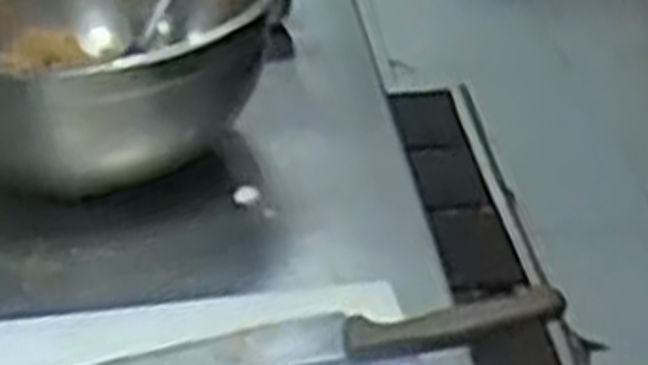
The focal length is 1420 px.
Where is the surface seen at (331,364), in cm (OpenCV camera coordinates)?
(0.5, 11.5, 90.6)

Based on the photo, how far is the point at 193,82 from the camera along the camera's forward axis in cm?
108.5

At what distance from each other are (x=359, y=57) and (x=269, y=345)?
1.766 feet

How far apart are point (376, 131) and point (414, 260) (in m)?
0.233

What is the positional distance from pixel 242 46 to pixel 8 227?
9.55 inches

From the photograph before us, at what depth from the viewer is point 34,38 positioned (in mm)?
1353

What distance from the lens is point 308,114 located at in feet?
4.297

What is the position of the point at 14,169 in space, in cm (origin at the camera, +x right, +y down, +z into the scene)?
(-24.6, -1.1, 111.5)

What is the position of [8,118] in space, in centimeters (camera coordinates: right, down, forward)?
(-23.8, -4.9, 106.2)

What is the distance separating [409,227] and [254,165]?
0.519 feet

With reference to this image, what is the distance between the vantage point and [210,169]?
118.4 cm

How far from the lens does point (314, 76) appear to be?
1382 millimetres

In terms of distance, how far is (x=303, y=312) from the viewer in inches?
37.42

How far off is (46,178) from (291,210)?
0.658 ft

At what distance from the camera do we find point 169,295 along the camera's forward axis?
1.004 m

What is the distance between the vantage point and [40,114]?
106.2cm

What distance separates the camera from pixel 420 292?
3.405 feet

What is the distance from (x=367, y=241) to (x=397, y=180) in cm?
9.7
